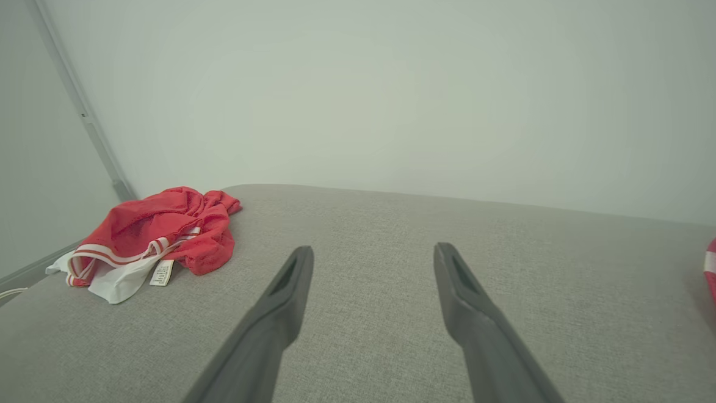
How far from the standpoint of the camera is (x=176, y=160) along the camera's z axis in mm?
1065

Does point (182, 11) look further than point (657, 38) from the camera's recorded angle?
Yes

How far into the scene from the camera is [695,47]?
0.405 metres

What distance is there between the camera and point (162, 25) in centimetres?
82.7

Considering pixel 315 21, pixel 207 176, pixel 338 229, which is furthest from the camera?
pixel 207 176

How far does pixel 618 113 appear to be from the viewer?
478mm

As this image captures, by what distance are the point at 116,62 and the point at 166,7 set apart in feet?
1.044

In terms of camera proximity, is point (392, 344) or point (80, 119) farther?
point (80, 119)

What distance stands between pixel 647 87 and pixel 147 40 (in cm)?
114.8

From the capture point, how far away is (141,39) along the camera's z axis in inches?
34.64

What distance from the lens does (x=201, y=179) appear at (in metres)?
1.052

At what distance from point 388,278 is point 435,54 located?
46.4cm

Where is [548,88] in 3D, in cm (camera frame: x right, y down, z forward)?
(32.4, -19.3, 51.3)

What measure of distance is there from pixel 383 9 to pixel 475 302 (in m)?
0.643

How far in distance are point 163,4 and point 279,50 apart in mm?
353

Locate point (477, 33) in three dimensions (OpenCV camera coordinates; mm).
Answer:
(206, -290, 533)

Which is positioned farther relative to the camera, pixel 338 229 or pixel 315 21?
pixel 315 21

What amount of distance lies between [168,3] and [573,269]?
1.017 metres

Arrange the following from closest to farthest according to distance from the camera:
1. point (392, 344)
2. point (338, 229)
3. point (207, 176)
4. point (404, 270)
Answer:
point (392, 344), point (404, 270), point (338, 229), point (207, 176)

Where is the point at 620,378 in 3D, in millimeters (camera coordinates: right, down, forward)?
(174, 117, 178)

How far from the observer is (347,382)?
0.684 feet

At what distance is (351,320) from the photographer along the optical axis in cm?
25.6

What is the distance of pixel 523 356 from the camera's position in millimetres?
60
